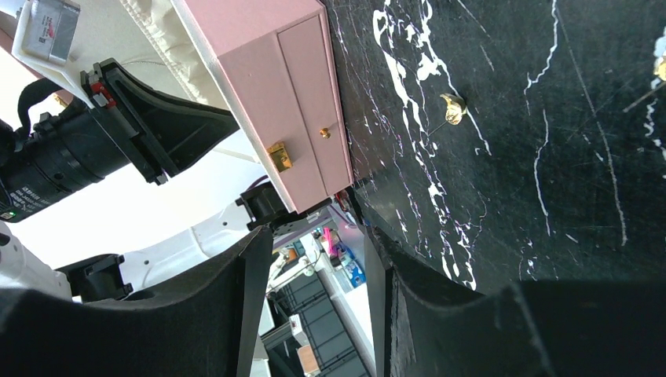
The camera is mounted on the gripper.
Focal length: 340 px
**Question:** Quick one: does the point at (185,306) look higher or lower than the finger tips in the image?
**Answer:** Lower.

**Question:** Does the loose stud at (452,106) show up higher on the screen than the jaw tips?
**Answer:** Yes.

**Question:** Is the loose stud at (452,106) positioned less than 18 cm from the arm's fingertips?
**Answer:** Yes.

